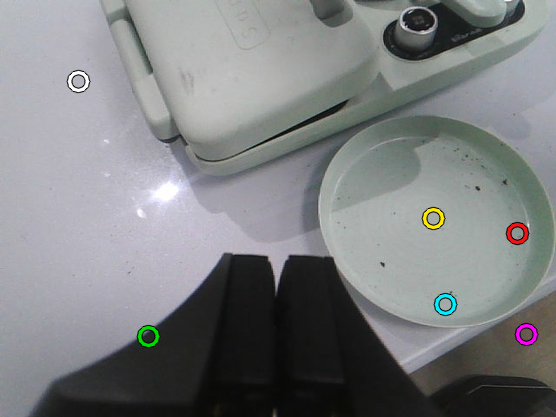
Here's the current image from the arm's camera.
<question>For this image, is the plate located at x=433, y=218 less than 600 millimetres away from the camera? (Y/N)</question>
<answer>Y</answer>
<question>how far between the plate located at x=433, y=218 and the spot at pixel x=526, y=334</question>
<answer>946 millimetres</answer>
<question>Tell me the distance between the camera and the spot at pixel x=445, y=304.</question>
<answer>332 millimetres</answer>
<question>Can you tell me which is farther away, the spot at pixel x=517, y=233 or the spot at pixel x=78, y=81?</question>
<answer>the spot at pixel x=78, y=81</answer>
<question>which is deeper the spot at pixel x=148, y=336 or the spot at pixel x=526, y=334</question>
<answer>the spot at pixel x=526, y=334</answer>
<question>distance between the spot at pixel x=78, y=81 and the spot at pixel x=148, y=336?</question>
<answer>448 millimetres</answer>
